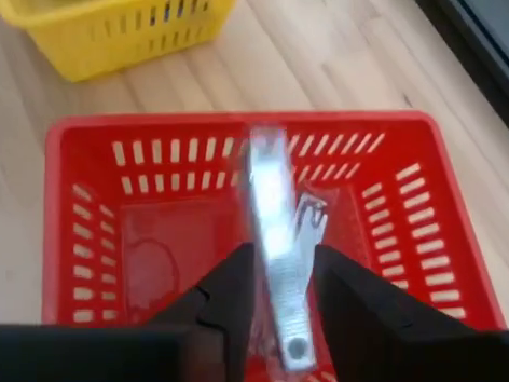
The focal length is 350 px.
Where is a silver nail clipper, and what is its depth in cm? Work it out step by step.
Pixel: (276, 193)
Opposite edges: (276, 129), (310, 368)
Size in the image = √((310 - 276)² + (368 - 129)²) = 241 px
Physical size ≈ 8.3 cm
Distance from the camera = focal length · physical size / size in the image = 350 · 8.3 / 241 = 12.1 cm
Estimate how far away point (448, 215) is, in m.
0.144
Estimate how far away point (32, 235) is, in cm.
15.2
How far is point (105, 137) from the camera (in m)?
0.122
